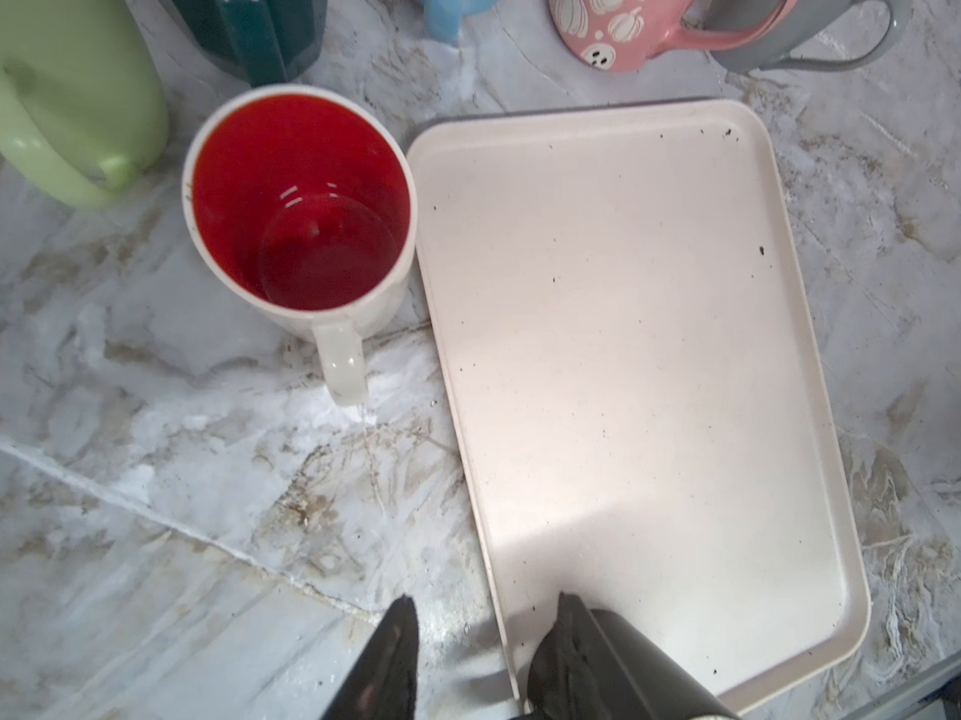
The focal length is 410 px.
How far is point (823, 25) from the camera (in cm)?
26.4
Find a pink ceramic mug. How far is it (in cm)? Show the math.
Location: (611, 32)
Edges: (560, 35), (761, 35)
Size in pixels = 761 - 560 = 201 px
Actual size ≈ 11.6 cm
Distance from the camera = focal length × actual size / size in pixels = 410 × 11.6 / 201 = 23.7 cm
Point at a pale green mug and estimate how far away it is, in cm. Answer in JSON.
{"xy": [42, 70], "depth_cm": 14.1}
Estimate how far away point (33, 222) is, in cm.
20.5
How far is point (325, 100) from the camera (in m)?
0.16
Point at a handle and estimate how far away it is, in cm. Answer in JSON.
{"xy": [337, 341], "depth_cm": 17.0}
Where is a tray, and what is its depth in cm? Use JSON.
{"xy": [632, 369], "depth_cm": 27.7}
